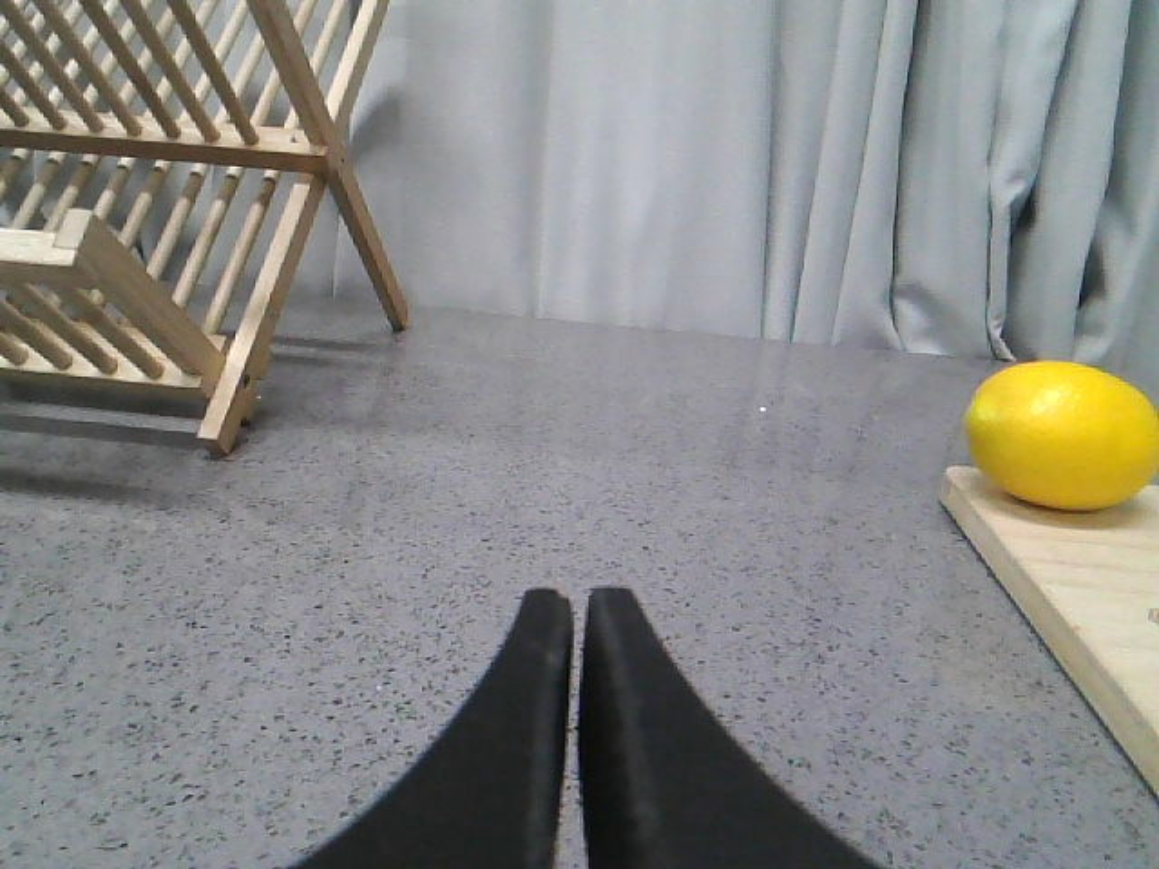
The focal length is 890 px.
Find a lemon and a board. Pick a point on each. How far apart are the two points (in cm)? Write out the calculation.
Lemon: pixel (1060, 433), depth ≈ 36.7 cm
Board: pixel (1080, 571), depth ≈ 34.6 cm
Gap in the image plane ≈ 5.2 cm
Depth gap = 36.7 − 34.6 = 2.1 cm
Distance = √(gap in the image plane² + depth gap²) = √(5.2² + 2.1²) = 5.6 cm
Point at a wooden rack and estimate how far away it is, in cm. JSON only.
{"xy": [174, 127], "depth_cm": 50.2}
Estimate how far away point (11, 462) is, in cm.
41.6
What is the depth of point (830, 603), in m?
0.346
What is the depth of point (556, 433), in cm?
50.5
